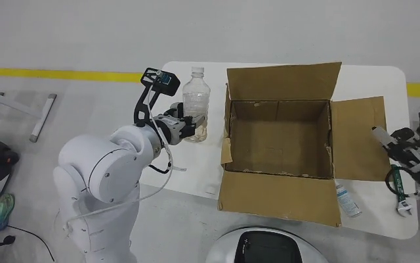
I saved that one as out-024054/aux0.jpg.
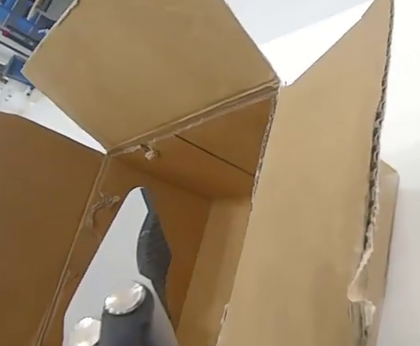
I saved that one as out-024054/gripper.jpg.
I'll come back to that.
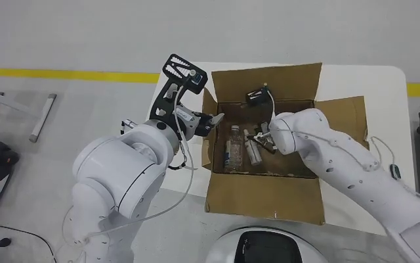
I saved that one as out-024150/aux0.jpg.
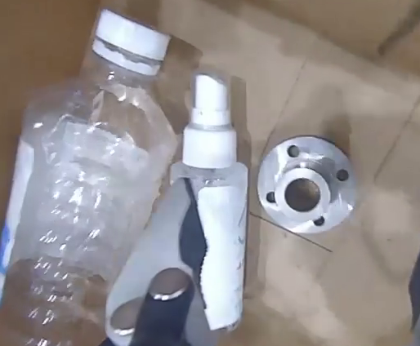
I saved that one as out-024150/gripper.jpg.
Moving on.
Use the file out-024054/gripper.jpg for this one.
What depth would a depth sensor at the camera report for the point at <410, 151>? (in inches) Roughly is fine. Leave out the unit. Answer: 13
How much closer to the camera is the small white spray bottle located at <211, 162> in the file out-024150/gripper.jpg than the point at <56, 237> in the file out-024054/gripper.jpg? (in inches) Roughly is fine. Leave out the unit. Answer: 12
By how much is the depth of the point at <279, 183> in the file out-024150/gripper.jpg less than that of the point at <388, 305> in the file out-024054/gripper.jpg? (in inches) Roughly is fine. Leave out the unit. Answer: 4
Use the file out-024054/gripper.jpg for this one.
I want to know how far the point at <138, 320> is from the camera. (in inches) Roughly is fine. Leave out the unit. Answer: 4
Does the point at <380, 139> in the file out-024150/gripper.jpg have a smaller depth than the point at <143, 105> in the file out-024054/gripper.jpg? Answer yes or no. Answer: yes
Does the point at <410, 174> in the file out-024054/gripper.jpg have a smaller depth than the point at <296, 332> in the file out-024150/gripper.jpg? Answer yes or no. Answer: no
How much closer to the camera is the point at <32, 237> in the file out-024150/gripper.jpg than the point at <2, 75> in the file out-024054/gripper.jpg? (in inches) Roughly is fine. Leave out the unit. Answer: 265
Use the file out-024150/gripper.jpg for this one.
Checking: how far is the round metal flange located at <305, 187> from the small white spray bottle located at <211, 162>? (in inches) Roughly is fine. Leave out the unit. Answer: 2
